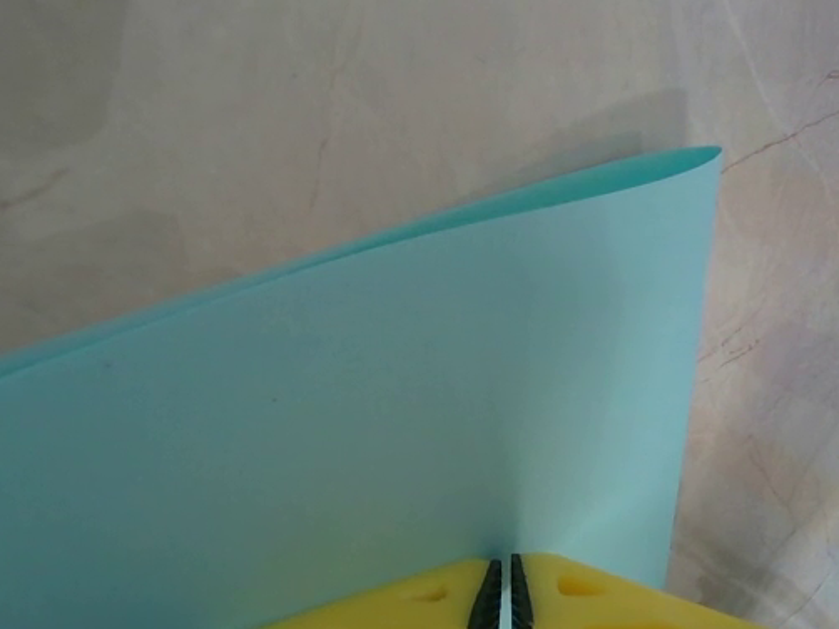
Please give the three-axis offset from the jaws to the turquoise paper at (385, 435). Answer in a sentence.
The fingertips need to go 0.5in to the left, 1.3in up and 0.4in back.
